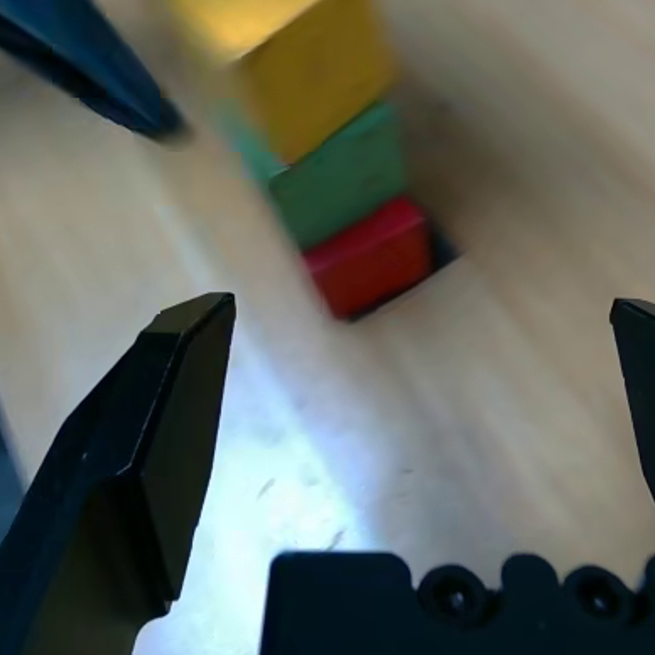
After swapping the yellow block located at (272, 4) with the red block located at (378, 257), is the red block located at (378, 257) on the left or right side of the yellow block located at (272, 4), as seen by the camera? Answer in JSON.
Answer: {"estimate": "left"}
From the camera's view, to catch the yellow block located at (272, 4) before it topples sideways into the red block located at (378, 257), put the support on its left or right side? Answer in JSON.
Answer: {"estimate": "right"}
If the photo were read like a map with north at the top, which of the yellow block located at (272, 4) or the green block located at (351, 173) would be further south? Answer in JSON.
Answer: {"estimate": "the green block"}
